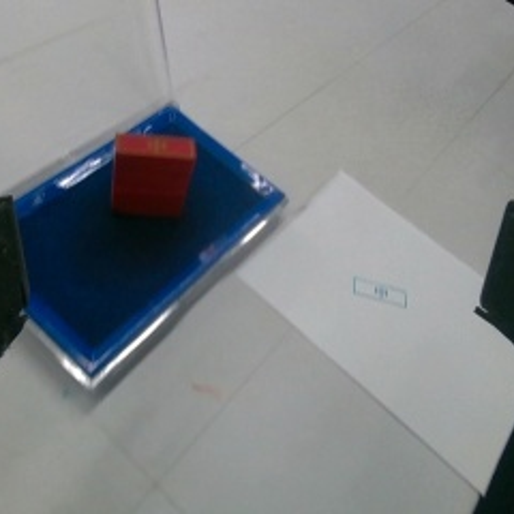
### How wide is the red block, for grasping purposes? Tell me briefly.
The red block measures 3.1 centimetres across.

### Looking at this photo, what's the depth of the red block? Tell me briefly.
The red block sits 18.3 centimetres from the camera.

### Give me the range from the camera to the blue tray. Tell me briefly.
From the viewpoint of this photo, the blue tray is 20.1 centimetres away.

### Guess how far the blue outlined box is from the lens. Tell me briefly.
The blue outlined box is at a depth of 24.2 centimetres.

